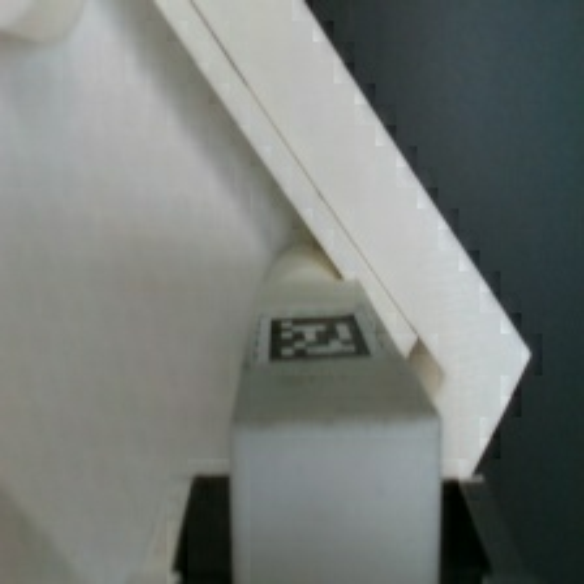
<question>How far is the leg near (327, 431) to the spot at (400, 189) in millimeters?</question>
<answer>74</answer>
<question>How far is the spot at (543, 186) to the spot at (56, 95) in millimeters?</question>
<answer>177</answer>
<question>How far is the spot at (178, 134) to the spot at (79, 384) in millimeters?</question>
<answer>66</answer>
<question>How far is the spot at (222, 361) to the spot at (202, 329) in millimeters?</question>
<answer>10</answer>
<question>The leg near (327, 431) — depth in millimeters?</question>
<answer>60</answer>
<question>Tell me the distance from the camera to the spot at (400, 189). Report lengths in millimeters.</question>
<answer>123</answer>
<question>At what distance from the camera does the spot at (79, 384) appear in millimeters?</question>
<answer>157</answer>
<question>How far does the camera sit from the spot at (178, 134) in millimeters?</question>
<answer>146</answer>
